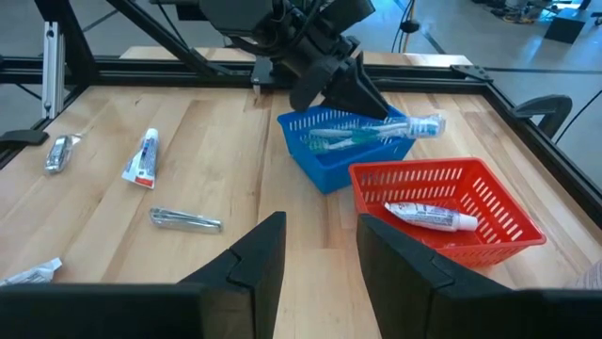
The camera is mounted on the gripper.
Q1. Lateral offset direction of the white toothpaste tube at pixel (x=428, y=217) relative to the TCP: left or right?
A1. Going by the photo, right.

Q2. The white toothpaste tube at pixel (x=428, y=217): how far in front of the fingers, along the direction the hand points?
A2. 18.7 cm more.

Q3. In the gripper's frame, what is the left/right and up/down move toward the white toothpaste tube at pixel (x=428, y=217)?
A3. It's 12.5 cm right and 10.2 cm down.

